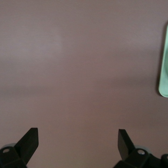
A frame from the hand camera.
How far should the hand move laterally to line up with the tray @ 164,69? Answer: Right: 276 millimeters.
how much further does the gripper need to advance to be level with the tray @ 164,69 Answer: About 308 millimeters.
